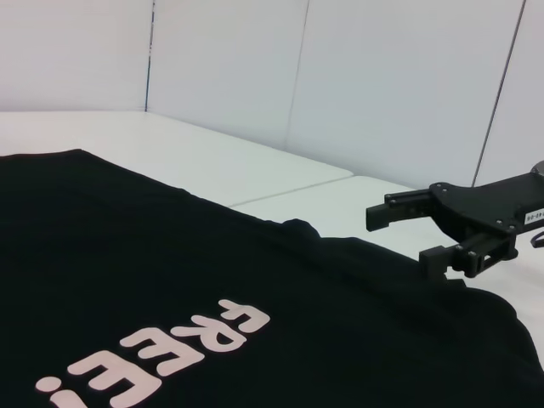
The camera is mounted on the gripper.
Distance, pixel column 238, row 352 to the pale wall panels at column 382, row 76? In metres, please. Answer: around 0.656 m
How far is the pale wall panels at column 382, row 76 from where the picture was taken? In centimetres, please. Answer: around 87.4 cm
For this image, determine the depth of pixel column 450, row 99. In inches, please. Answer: around 32.3 in
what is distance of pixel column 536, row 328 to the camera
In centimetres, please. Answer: around 44.5 cm
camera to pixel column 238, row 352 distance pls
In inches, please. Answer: around 13.3 in
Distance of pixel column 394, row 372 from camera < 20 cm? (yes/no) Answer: no
